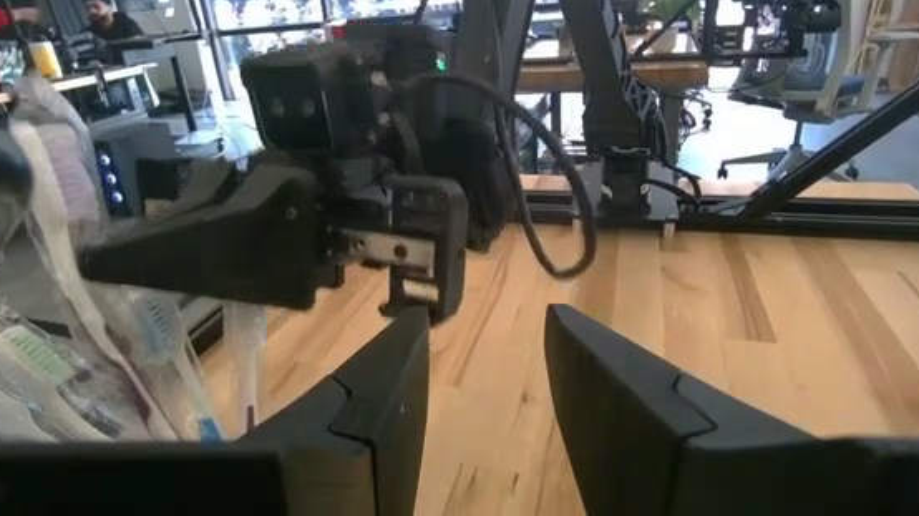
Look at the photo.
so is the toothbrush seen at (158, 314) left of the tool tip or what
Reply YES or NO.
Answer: YES
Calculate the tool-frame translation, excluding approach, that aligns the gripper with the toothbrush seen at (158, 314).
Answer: left by 12.7 cm, down by 5.5 cm
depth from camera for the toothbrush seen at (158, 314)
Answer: ~21.9 cm
